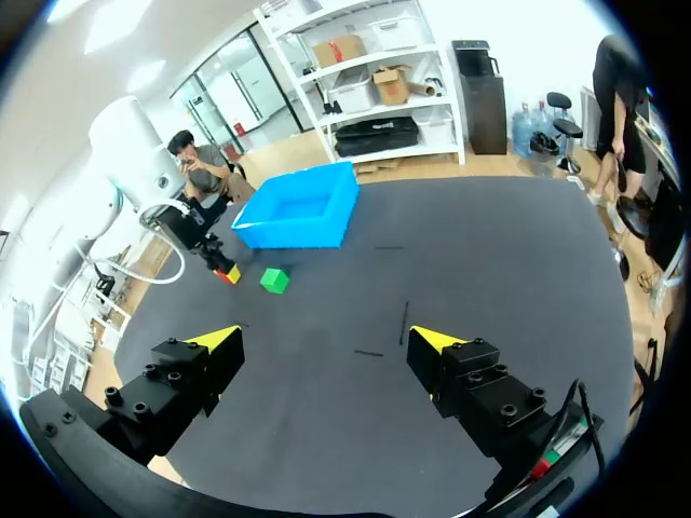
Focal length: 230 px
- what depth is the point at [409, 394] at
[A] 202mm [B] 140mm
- A
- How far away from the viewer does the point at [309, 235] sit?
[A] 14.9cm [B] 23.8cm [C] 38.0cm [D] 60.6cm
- C
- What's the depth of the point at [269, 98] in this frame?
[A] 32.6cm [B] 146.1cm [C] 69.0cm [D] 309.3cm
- D
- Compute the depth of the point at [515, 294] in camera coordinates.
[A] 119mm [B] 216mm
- B
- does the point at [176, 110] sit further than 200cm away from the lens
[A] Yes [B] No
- A
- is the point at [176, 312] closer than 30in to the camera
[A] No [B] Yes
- B
